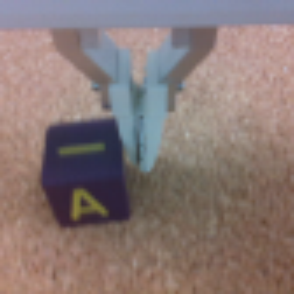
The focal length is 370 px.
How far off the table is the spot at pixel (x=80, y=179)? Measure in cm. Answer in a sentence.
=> Its height is 3.4 cm.
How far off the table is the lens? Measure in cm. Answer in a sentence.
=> The camera is at 15.8 cm.
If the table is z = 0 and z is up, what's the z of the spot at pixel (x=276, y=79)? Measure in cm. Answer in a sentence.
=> It's 0.0 cm up.
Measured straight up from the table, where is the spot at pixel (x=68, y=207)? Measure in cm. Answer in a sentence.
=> Its height is 1.7 cm.
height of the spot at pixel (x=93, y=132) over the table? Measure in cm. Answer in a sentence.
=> It's 3.5 cm up.
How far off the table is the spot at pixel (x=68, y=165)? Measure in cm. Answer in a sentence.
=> It's 3.5 cm up.
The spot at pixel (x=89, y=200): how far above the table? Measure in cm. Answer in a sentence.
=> It's 2.2 cm up.
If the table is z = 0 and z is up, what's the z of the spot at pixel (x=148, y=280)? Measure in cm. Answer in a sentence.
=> Its height is 0.0 cm.
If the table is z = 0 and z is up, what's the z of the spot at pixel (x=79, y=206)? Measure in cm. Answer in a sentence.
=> It's 1.8 cm up.
